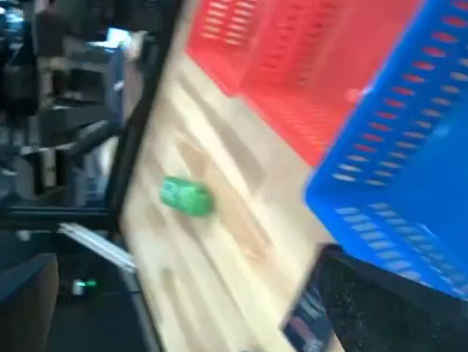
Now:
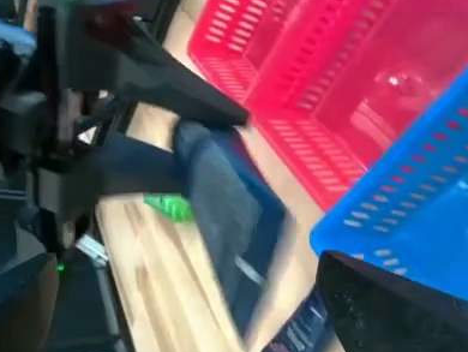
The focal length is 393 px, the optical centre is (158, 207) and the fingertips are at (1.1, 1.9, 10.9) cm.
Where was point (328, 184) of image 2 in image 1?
[317, 144]
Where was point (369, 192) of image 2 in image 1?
[351, 143]
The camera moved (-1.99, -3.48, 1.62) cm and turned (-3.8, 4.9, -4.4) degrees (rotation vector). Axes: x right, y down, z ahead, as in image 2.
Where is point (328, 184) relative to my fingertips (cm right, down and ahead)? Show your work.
Match in image 1: (317, 144)
Lens distortion: small
Without the rotation = (317, 144) rotated by (3.8, -4.9, 4.4) degrees = (286, 130)
Disparity in y = 130 - 184 = -54 px
Pixels from centre = 130 - 207 = -77 px
Depth = (focal length × move down - pixels from centre × move ahead) / disparity = (393 × (-3.48) - (-77) × 1.62) / (-54) = (-1367.64 - (-124.74)) / (-54) = -1242.9 / (-54) = 23.0 cm
Right of the camera = (x - centre x) × depth / focal length = (328 - 158) × 23.0 / 393 = 9.9 cm
Down from the camera = (y - centre y) × depth / focal length = (184 - 207) × 23.0 / 393 = -1.3 cm
From the fingertips = (right, down, depth) - fingertips = (9.9, -1.3, 23.0) - (1.1, 1.9, 10.9) = (8.8, -3.2, 12.1) cm
Would the fingertips close on that exact spot? no
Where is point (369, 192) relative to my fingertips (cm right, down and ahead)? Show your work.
Match in image 1: (351, 143)
Lens distortion: small
Without the rotation = (351, 143) rotated by (3.8, -4.9, 4.4) degrees = (318, 132)
Disparity in y = 132 - 192 = -60 px
Pixels from centre = 132 - 207 = -75 px
Depth = (focal length × move down - pixels from centre × move ahead) / disparity = (393 × (-3.48) - (-75) × 1.62) / (-60) = (-1367.64 - (-121.5)) / (-60) = -1246.14 / (-60) = 20.8 cm
Right of the camera = (x - centre x) × depth / focal length = (369 - 158) × 20.8 / 393 = 11.2 cm
Down from the camera = (y - centre y) × depth / focal length = (192 - 207) × 20.8 / 393 = -0.8 cm
From the fingertips = (right, down, depth) - fingertips = (11.2, -0.8, 20.8) - (1.1, 1.9, 10.9) = (10.1, -2.7, 9.9) cm
Would the fingertips close on that exact spot? no
